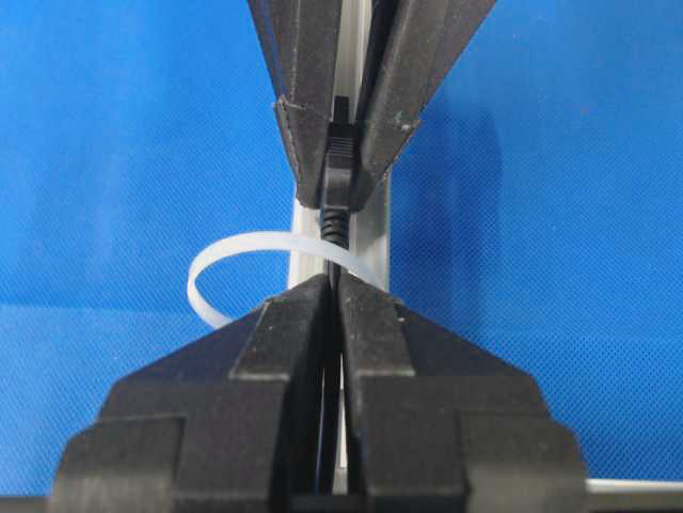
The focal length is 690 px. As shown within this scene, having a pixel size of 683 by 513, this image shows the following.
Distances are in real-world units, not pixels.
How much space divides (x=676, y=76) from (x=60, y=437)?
0.817 ft

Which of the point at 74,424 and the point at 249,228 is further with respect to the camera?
the point at 249,228

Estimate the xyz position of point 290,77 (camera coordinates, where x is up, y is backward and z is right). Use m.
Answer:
(0.034, -0.125, -0.008)

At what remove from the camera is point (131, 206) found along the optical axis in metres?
0.239

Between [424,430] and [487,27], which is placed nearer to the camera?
[424,430]

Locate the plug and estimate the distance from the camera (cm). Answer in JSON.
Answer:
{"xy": [338, 176], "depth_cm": 14.7}

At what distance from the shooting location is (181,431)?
0.073 metres

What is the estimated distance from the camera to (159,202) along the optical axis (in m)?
0.240

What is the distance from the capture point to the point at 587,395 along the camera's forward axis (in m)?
0.211

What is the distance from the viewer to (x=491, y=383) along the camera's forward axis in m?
0.083

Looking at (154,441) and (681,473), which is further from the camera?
(681,473)

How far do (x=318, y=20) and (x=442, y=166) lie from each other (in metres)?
0.136

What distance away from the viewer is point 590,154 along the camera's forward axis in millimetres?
247

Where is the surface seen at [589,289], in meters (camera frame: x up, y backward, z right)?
(-0.007, -0.226, 0.082)

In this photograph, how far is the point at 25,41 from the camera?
0.269 m

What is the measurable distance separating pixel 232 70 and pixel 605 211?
5.71 inches

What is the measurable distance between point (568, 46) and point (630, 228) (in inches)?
3.11

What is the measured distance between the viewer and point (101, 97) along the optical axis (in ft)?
0.846
